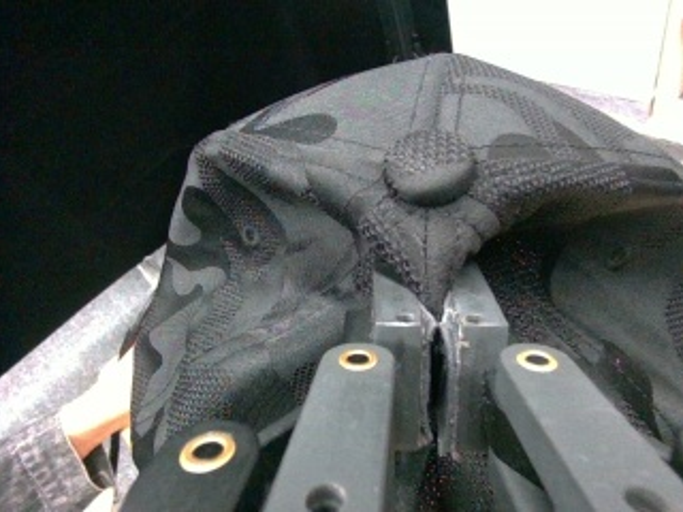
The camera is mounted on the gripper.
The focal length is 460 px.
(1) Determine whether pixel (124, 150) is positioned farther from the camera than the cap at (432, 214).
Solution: Yes.
